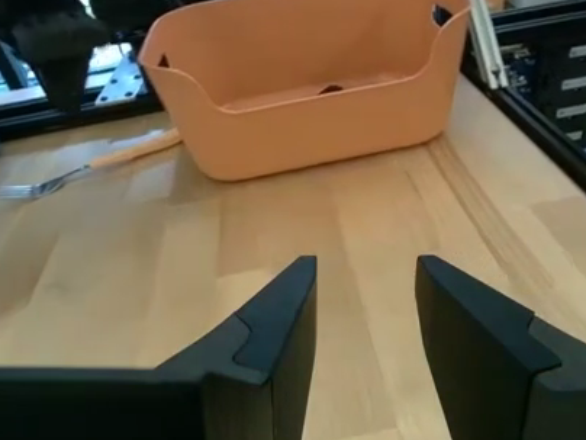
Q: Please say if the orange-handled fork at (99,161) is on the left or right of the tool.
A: left
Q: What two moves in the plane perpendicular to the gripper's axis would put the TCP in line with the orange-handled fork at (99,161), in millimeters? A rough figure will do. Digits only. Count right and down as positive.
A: [-240, 79]
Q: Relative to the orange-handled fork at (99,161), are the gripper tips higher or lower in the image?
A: lower
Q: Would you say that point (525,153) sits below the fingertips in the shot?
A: no
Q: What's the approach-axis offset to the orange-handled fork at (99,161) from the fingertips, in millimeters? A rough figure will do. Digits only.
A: 365
